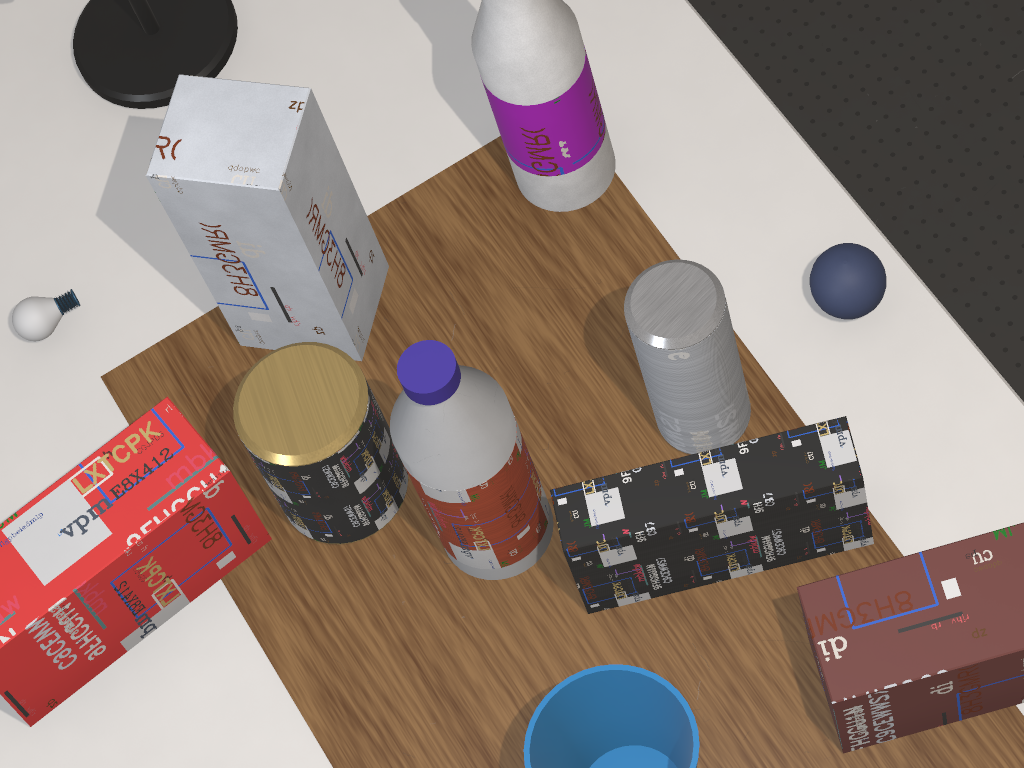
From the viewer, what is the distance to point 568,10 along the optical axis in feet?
5.090

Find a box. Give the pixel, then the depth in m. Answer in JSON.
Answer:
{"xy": [269, 213], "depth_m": 1.501}

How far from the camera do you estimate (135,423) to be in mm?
1545

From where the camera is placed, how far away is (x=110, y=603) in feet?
5.042

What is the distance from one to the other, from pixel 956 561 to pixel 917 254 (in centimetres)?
93.8

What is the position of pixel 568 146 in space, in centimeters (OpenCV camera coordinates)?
(3.2, -13.4, 160.7)

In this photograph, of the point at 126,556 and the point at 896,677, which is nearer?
the point at 896,677

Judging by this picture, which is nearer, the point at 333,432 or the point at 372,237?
the point at 333,432

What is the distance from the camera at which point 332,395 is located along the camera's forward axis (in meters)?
1.509

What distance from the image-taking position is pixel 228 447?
1.633 metres

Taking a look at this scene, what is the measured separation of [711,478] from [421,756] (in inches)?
8.66

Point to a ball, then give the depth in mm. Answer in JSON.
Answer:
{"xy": [848, 281], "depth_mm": 1565}

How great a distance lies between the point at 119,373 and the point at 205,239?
6.12 inches

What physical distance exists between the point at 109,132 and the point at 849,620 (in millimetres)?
591

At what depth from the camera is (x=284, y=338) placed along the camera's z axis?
5.376ft

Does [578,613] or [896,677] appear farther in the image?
[578,613]

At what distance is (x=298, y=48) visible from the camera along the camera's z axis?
175.5 centimetres

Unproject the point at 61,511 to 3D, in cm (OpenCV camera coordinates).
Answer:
(-24.2, 6.9, 152.8)

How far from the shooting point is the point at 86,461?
153.9 cm
